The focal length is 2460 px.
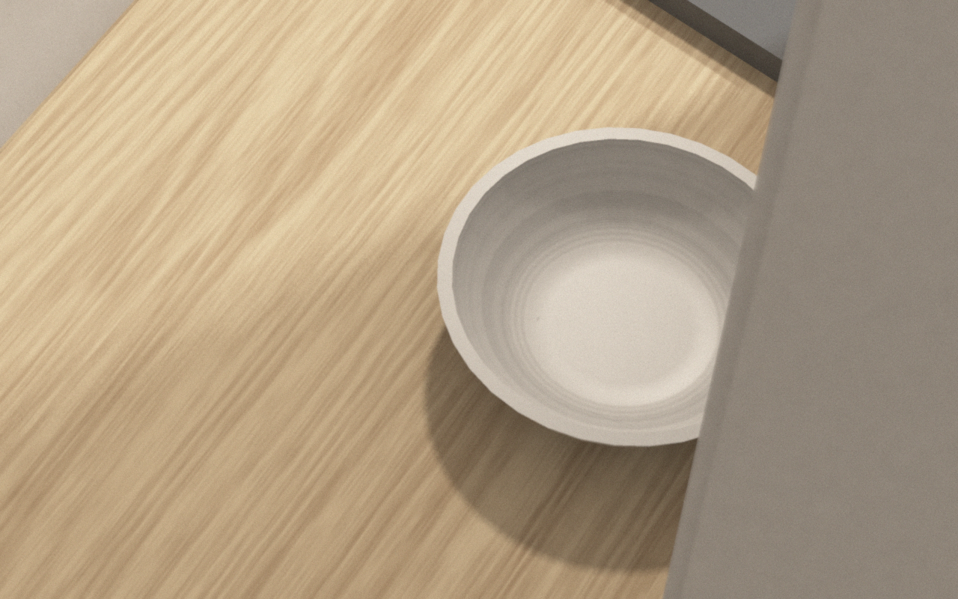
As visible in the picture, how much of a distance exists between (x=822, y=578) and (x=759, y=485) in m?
0.020

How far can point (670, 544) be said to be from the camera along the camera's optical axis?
483mm

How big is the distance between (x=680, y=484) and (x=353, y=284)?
8.1cm

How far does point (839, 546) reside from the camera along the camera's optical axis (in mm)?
324

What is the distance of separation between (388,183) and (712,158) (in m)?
0.070

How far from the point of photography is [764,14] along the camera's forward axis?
548mm

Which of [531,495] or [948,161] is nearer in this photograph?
[948,161]

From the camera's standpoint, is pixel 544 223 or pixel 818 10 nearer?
pixel 818 10

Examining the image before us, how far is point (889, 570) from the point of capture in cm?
32.3

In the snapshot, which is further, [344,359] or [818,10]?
[344,359]

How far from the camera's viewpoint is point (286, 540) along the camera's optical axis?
48.1cm

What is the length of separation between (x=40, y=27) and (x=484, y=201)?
1302 mm

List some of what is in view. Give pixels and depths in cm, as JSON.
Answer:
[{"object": "bowl", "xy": [598, 281], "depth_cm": 51.2}]

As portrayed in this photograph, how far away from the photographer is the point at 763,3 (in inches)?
21.63

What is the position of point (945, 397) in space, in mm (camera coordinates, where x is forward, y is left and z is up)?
(287, -54, -11)

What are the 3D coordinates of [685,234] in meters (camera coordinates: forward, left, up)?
(0.516, -0.043, 0.014)

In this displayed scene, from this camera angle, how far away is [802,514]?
1.057 feet

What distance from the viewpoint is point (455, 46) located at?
550 millimetres
